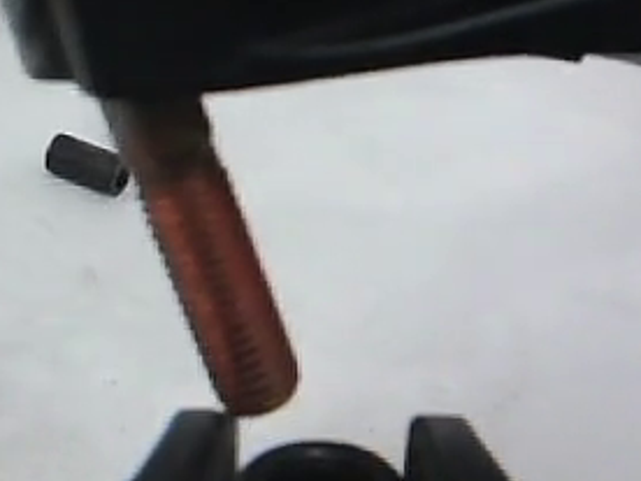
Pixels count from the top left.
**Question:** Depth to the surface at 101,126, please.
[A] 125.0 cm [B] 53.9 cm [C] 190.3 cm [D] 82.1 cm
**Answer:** B

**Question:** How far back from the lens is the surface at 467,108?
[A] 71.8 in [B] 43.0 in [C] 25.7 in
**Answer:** C

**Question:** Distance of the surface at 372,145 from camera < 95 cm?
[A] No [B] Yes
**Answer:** B

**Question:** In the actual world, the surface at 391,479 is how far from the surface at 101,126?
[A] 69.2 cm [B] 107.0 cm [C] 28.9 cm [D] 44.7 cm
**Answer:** D

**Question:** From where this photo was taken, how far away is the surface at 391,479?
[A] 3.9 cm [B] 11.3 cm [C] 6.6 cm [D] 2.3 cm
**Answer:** B

